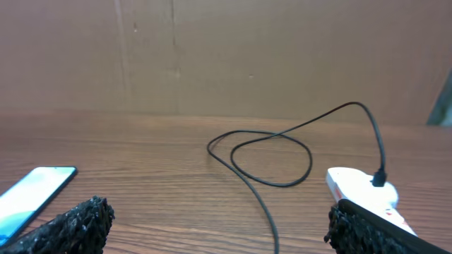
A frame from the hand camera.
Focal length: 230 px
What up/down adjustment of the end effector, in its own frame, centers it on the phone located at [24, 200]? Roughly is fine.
down 7 in
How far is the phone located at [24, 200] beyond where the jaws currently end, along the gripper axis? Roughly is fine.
~7 in
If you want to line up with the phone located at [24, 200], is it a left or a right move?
left
